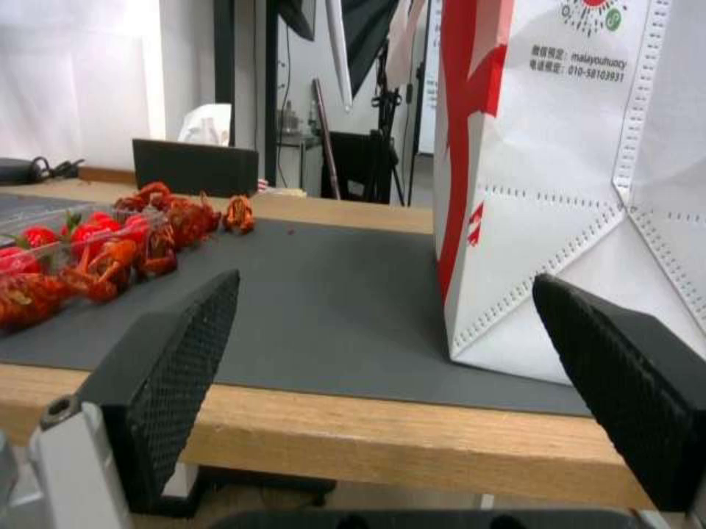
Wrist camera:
Input: I want to know how far the surface at column 276, row 324 is from the surface at column 514, row 34. Measure in millimeters.
Output: 227 mm.
Input: In this picture, how far from the camera is the surface at column 514, row 34? Measure in millimeters.
Output: 210 mm.
Input: Give the depth of the surface at column 179, row 123 relative to the camera. Measure in millimeters.
Output: 872 mm.
Input: Please determine whether the surface at column 276, row 324 is closer to the camera than the surface at column 222, row 38. Answer yes or no.
Output: Yes.
